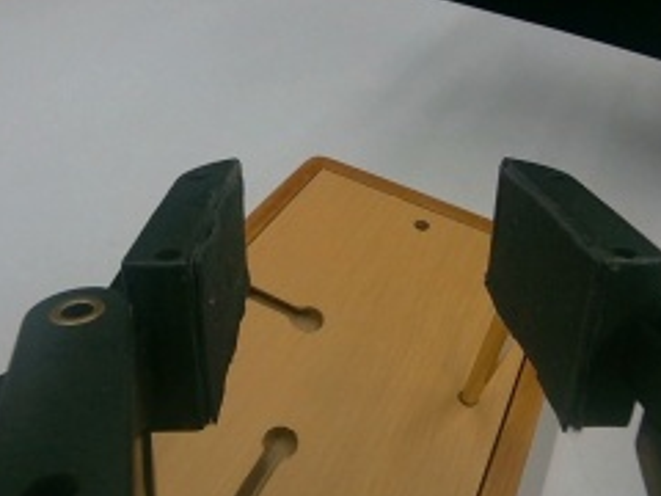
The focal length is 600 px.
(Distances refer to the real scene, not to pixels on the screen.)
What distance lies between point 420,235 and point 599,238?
15.5 centimetres

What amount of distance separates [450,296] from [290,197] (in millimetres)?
77

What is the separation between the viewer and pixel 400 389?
18.3 cm

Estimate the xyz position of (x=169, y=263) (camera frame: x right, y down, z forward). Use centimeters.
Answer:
(-2.0, 0.2, 7.4)

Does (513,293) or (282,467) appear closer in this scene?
(513,293)

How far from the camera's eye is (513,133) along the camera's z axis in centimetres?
34.8

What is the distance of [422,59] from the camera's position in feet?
1.34

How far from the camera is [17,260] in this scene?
0.761 ft

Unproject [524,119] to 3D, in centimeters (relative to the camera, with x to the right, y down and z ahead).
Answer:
(11.8, -7.8, 36.1)

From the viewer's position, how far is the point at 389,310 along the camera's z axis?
0.21 metres

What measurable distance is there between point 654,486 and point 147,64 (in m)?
0.35

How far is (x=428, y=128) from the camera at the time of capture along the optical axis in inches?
13.41

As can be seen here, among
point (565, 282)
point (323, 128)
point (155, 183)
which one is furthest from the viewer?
point (323, 128)

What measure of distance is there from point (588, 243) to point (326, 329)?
12.5cm

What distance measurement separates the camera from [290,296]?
8.11 inches

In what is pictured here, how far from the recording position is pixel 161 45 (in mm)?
380

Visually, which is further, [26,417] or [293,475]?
[293,475]

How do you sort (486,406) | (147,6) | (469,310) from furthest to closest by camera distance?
(147,6) > (469,310) > (486,406)

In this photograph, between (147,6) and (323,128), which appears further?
(147,6)

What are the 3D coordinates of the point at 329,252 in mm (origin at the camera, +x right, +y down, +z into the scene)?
(0, 1, 224)

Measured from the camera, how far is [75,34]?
14.93 inches

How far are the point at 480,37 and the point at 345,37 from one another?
0.11 meters

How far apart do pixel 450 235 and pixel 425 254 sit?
0.055 ft
